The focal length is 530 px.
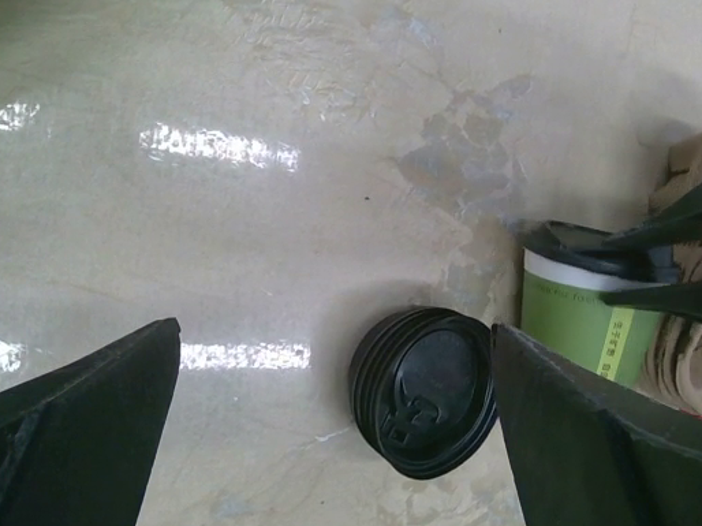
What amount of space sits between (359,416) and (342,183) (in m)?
0.127

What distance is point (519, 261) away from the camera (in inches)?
14.05

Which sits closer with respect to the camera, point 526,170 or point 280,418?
point 280,418

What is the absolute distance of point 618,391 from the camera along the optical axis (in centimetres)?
9.4

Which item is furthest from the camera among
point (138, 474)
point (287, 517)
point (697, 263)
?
point (697, 263)

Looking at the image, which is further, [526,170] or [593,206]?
[593,206]

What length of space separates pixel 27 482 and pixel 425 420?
24.7cm

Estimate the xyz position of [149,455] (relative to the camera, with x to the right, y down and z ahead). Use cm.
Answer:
(-4.8, 4.6, 12.9)

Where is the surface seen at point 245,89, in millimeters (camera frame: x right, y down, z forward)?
(-54, -88, 268)

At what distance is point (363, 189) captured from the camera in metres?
0.302

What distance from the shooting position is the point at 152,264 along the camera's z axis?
26.0 cm

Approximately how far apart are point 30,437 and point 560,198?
35.2cm

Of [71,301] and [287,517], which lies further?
[287,517]

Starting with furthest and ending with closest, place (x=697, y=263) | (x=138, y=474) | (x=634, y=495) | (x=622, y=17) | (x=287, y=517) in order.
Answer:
(x=622, y=17) > (x=697, y=263) > (x=287, y=517) > (x=138, y=474) > (x=634, y=495)

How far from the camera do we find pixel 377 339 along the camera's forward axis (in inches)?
11.54

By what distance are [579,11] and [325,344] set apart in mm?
283

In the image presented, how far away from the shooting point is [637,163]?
15.51 inches

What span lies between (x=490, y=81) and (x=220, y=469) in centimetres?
27.8

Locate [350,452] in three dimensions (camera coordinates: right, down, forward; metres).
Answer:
(0.000, 0.113, 0.320)

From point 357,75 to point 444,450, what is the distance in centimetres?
21.8

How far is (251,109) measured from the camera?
271 millimetres

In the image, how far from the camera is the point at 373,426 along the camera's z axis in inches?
11.21

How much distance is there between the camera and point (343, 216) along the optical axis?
30.0cm
